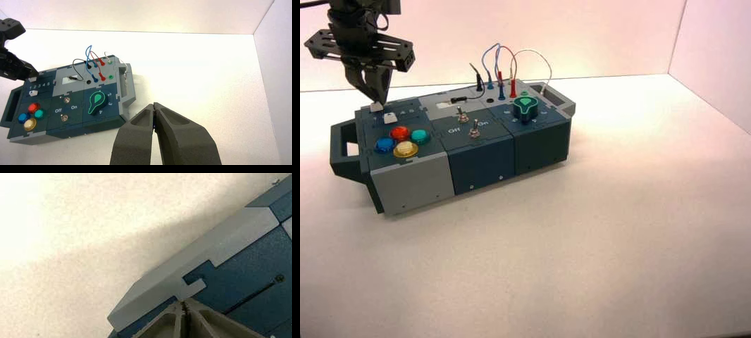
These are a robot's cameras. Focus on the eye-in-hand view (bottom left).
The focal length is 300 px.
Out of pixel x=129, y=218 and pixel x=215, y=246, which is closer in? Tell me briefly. That's pixel x=215, y=246.
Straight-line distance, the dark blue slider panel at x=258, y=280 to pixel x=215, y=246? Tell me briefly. About 27 millimeters apart.
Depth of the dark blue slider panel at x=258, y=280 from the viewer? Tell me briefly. That's 143 millimeters.
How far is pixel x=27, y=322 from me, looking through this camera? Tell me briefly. I'd say 263 millimeters.
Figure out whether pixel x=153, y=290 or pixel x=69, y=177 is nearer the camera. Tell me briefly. That's pixel x=153, y=290.
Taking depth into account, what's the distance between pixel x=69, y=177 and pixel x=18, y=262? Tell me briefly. Somewhere around 84 millimeters.
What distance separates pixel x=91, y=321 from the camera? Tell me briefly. Approximately 254 millimeters.
